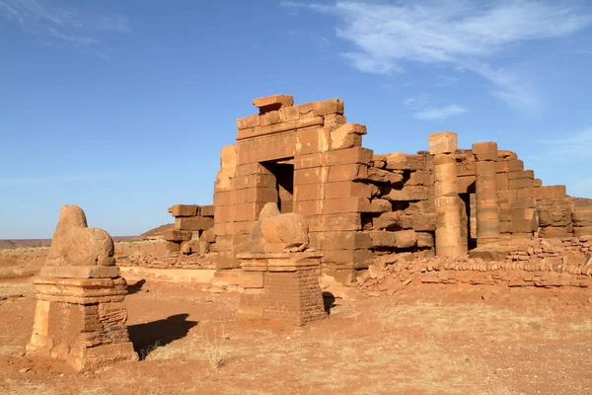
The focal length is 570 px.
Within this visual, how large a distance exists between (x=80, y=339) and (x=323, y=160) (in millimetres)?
8651

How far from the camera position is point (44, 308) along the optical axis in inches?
319

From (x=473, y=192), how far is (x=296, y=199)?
950cm

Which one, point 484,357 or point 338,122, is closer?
point 484,357

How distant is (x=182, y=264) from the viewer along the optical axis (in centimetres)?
1944

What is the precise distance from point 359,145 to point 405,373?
836 centimetres

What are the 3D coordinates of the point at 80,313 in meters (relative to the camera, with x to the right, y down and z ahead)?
(-2.81, 1.51, 7.41)

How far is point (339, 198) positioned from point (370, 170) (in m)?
1.11

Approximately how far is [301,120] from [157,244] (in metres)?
18.4

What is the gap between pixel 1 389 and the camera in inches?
255

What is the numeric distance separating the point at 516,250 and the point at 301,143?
19.8ft

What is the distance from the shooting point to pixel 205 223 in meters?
24.1

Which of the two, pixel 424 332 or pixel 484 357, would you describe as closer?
pixel 484 357

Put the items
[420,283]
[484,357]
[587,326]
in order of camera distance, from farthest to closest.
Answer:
[420,283] > [587,326] > [484,357]

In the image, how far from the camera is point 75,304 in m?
7.57

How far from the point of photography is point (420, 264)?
43.6 ft

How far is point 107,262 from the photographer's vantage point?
777cm

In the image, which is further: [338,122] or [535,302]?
[338,122]

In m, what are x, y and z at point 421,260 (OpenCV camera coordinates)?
(3.12, 1.55, 14.09)

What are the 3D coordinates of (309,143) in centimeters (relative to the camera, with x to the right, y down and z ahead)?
(35, -143, 1507)

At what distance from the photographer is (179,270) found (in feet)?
60.4

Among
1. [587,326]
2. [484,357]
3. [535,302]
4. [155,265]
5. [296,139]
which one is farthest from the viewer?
[155,265]

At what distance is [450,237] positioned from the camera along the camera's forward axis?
58.7ft
